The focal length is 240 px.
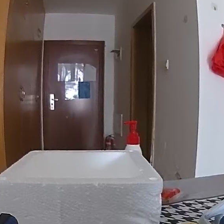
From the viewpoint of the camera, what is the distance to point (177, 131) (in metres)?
1.865

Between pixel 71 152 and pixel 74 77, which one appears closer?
pixel 71 152

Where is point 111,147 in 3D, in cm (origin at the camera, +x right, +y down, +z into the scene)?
(-1.0, 57.7, 390.9)

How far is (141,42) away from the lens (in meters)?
2.962

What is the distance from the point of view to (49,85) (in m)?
3.889

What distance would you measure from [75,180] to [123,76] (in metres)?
3.301

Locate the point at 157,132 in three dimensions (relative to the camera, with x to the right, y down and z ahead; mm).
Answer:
(433, 192, 2259)

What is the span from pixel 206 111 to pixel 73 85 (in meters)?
2.764

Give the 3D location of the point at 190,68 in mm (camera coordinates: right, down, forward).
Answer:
(563, -323, 1661)

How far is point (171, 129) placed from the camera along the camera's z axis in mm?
1969

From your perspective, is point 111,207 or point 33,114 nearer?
point 111,207

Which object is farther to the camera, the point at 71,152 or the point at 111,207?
the point at 71,152

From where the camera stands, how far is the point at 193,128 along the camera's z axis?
5.288ft

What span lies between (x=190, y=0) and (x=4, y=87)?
143.8 centimetres

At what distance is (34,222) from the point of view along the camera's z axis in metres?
0.220

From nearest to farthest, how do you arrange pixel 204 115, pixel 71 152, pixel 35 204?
pixel 35 204, pixel 71 152, pixel 204 115

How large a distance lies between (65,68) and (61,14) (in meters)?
0.988

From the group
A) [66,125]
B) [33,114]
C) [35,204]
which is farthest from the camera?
[66,125]

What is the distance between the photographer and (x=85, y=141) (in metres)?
4.026

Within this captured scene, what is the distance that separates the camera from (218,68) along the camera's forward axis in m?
1.507

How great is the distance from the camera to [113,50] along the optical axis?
384.3 cm

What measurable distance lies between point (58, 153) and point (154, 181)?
0.662 ft

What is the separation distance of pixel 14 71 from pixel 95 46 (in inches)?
98.44
